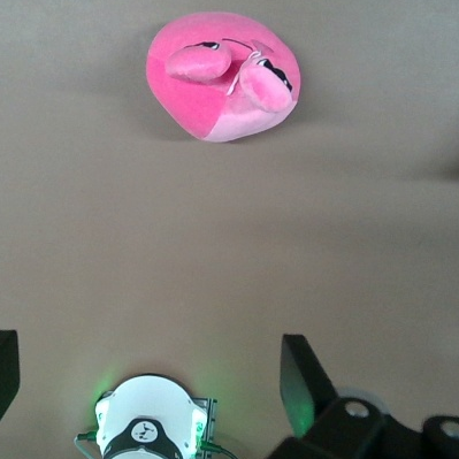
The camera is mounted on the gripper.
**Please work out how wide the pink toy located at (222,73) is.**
6.4 in.

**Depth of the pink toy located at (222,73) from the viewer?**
16.0 in.

